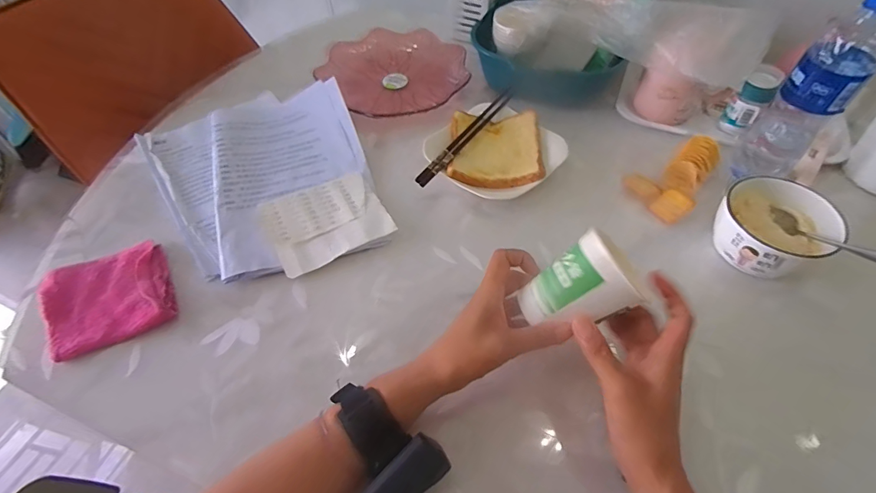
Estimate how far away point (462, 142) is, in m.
0.55
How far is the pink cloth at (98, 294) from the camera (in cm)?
43.9
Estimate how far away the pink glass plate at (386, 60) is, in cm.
66.8
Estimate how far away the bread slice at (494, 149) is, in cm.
54.9
